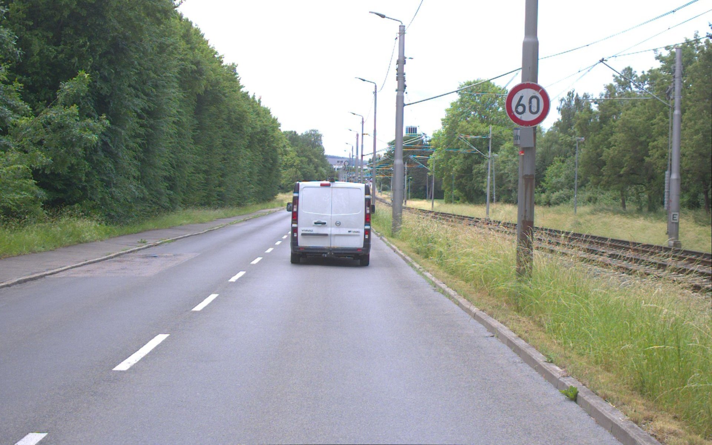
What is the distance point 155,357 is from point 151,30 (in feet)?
121

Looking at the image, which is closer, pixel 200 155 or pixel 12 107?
pixel 12 107

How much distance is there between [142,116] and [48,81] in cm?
742

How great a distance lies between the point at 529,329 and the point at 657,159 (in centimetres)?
6608

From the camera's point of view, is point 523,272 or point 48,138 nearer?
point 523,272

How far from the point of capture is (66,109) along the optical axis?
36861 mm

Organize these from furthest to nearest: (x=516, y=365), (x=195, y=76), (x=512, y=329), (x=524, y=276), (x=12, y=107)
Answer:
(x=195, y=76) → (x=12, y=107) → (x=524, y=276) → (x=512, y=329) → (x=516, y=365)

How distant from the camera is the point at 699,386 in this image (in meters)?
8.88

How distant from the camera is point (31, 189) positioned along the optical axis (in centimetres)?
3465

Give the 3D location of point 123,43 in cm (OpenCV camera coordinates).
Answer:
(-854, -644, 4714)

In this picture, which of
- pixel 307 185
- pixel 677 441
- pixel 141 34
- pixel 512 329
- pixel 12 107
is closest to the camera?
pixel 677 441

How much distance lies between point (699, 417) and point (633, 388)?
4.96 ft

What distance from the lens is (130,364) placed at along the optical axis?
11.6 metres

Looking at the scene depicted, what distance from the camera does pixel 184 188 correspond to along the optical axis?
71880mm

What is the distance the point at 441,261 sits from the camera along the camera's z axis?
3021 cm

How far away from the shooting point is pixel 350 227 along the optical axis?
93.0 feet

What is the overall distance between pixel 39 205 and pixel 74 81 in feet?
25.3

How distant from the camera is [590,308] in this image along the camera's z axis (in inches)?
513

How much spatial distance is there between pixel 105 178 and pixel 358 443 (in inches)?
1503

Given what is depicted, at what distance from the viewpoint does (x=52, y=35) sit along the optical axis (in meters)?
42.6

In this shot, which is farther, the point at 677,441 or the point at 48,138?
the point at 48,138

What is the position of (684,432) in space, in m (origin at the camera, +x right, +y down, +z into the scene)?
(2.12, 1.36, 8.13)

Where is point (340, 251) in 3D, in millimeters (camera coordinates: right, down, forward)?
(-293, 745, 28239)
